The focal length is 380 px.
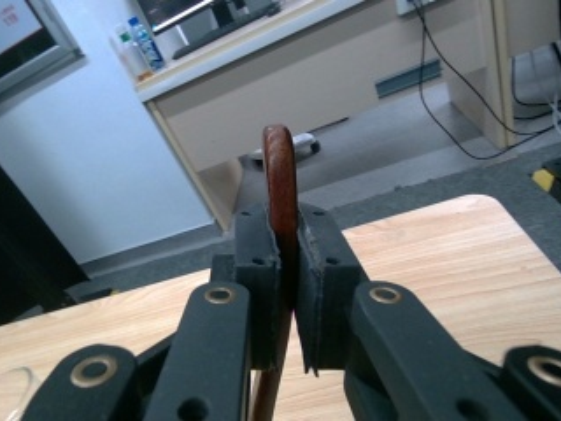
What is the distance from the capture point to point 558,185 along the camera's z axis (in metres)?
1.215

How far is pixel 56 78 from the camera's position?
1369 millimetres

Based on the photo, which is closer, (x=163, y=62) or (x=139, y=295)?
(x=139, y=295)

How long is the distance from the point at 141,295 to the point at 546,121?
5.235 feet

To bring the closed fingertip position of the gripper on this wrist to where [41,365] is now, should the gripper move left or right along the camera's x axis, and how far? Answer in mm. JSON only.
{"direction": "left", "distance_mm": 299}

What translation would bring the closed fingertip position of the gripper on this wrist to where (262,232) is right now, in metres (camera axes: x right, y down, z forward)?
(-0.003, -0.001, -0.021)

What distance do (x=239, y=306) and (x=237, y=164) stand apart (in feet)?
6.787

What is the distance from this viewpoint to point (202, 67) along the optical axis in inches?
52.25

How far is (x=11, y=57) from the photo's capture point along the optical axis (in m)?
1.347

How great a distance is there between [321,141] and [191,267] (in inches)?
38.46

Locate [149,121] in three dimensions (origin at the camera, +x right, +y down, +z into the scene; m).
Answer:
(-0.515, -0.349, 1.460)

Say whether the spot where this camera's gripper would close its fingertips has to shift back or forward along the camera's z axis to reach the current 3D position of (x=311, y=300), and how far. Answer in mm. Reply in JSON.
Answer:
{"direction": "back", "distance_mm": 32}

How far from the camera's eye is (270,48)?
50.93 inches

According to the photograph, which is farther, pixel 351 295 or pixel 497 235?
pixel 497 235

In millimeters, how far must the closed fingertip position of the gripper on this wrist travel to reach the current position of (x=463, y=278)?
271

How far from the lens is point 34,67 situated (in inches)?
53.00

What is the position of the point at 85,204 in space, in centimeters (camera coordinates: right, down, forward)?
(-88.9, -2.8, 165.6)

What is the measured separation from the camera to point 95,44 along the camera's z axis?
1.312m

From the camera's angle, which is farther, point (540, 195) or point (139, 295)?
point (540, 195)

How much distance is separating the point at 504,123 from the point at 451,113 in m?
0.447

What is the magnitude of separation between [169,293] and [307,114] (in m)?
1.088

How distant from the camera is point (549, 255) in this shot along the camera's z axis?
104.8 cm

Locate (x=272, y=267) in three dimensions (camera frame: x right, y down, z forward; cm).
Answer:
(-0.2, 1.2, 7.8)

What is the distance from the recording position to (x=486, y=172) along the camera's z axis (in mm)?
1388

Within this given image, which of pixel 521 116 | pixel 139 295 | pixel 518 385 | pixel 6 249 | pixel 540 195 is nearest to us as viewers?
pixel 518 385

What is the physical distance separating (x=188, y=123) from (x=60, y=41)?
21.19 inches

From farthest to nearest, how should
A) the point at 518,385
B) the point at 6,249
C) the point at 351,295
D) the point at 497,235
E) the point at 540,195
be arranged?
1. the point at 6,249
2. the point at 540,195
3. the point at 497,235
4. the point at 351,295
5. the point at 518,385
